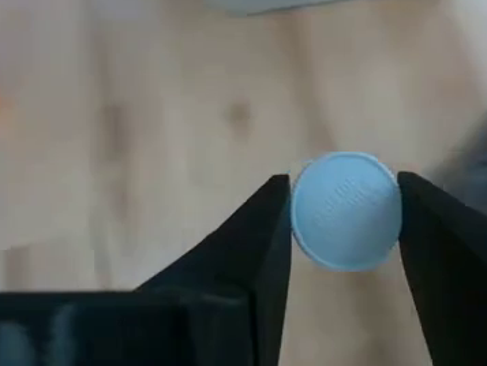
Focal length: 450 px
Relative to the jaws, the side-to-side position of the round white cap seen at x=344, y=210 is 3 mm left.
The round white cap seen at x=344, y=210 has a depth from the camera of 97 mm.
